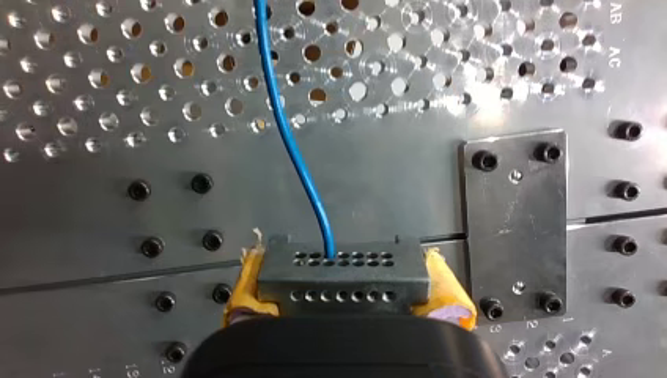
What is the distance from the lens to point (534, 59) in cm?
22.5

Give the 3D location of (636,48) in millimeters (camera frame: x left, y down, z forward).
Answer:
(-143, -73, 226)

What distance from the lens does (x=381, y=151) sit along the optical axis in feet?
0.769

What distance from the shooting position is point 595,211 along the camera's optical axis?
24.5 centimetres

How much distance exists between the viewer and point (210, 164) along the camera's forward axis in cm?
23.3

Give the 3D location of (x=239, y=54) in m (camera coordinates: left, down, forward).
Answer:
(0.045, -0.069, 0.221)

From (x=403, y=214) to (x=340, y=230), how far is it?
3.3cm

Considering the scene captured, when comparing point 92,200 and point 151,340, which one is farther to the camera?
point 151,340

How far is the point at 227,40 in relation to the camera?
21.9 cm

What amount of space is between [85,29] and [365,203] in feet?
0.503

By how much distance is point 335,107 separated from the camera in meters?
0.228

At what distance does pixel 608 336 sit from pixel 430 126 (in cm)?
15.6

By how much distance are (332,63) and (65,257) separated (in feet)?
0.547

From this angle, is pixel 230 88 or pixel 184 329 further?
pixel 184 329

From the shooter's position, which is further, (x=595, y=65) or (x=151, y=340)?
(x=151, y=340)

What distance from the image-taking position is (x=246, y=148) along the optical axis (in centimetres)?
23.2

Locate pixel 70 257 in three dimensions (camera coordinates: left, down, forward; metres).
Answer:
(0.136, 0.028, 0.243)

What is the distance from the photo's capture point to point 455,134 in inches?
9.19

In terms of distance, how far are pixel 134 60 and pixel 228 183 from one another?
71 mm

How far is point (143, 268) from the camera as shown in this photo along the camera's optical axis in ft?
0.806

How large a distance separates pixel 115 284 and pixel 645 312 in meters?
0.286
